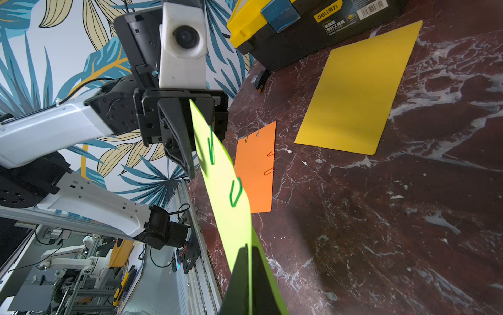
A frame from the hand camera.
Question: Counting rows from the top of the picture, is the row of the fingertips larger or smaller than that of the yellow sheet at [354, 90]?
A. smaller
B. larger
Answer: B

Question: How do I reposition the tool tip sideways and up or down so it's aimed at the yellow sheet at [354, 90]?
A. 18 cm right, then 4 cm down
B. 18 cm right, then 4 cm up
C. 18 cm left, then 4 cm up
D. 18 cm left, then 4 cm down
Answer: B

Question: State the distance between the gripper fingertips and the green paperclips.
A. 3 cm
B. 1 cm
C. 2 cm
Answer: A

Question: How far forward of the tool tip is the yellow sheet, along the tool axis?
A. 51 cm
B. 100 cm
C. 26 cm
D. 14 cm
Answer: C

